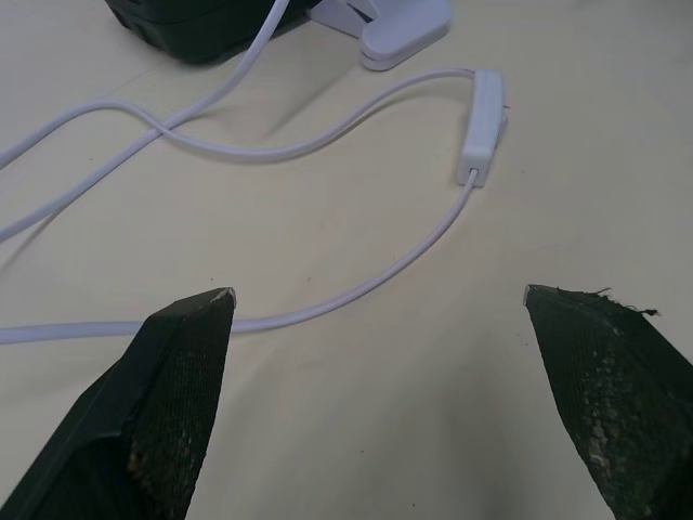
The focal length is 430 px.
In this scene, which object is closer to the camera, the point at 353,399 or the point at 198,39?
the point at 353,399

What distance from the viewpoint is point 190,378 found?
7.4cm

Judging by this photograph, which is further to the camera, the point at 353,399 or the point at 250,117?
the point at 250,117

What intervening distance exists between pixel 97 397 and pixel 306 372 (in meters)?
0.107

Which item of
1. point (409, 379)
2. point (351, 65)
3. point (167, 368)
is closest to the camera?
point (167, 368)

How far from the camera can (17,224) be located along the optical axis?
9.17 inches

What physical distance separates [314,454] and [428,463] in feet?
0.123

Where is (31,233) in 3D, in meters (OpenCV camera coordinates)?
(-0.170, -0.016, 0.228)

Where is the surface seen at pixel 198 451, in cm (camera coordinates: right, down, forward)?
(-2.7, 3.5, 7.8)

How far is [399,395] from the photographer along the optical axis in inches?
5.97

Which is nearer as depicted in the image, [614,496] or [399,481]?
[614,496]

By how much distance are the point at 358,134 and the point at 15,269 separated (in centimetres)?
19.2

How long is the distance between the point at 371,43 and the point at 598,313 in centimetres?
23.3

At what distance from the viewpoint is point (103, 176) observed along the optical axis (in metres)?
0.245

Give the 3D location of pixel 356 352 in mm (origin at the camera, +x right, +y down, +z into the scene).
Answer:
(4, 35, 165)

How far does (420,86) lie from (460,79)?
2.4 centimetres

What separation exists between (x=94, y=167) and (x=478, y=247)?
223 millimetres

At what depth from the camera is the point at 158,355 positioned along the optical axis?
6.6 centimetres

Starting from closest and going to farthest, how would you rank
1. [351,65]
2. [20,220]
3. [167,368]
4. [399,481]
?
[167,368] → [399,481] → [20,220] → [351,65]

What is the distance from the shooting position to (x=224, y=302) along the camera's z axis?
0.315 ft

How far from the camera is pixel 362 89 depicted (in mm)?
263

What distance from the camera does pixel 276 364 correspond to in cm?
16.7

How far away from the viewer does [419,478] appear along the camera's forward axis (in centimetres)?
13.3
